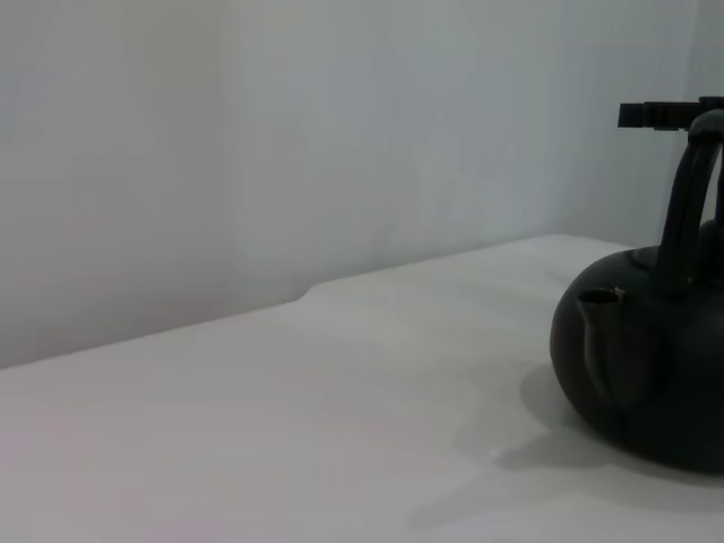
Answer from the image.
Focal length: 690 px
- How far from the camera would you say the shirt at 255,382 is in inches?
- This photo doesn't show any shirt.
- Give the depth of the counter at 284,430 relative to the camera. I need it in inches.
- 15.0 inches or so.
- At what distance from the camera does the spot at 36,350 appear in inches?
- 18.4 inches from the camera.
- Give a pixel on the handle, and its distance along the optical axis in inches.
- 690,192, 12.1 inches
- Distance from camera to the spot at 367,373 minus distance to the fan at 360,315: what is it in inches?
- I don't see a fan.
